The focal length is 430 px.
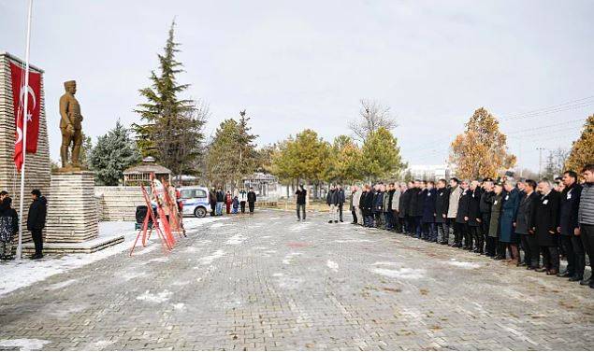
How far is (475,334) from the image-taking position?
4727mm

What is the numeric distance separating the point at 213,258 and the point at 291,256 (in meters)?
1.81

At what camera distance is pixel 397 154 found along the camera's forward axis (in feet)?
129

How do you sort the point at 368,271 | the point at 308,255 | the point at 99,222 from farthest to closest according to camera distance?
the point at 99,222 → the point at 308,255 → the point at 368,271

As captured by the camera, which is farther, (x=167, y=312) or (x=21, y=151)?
(x=21, y=151)

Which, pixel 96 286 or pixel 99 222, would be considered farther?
pixel 99 222

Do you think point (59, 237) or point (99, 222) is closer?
point (59, 237)

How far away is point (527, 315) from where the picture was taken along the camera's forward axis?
17.9 feet

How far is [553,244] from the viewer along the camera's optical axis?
8.27 m

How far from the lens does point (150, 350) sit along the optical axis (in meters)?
4.29

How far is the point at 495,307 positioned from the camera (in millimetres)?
5828

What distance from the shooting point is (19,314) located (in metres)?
5.62

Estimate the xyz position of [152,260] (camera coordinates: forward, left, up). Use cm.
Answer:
(989, 331, -193)

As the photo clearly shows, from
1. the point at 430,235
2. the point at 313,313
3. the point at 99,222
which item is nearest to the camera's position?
the point at 313,313

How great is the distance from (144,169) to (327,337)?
21689mm

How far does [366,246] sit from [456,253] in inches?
94.8

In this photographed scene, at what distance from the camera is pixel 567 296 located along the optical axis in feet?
21.2

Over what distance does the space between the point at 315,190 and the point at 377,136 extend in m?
16.7

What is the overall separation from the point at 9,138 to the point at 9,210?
115 inches

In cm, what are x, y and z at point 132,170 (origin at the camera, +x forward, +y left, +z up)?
(2512, 961, 33)

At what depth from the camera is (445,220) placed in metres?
13.0

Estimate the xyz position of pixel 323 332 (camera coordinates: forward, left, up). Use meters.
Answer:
(4.80, -0.29, -1.75)

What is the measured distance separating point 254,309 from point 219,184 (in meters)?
42.1
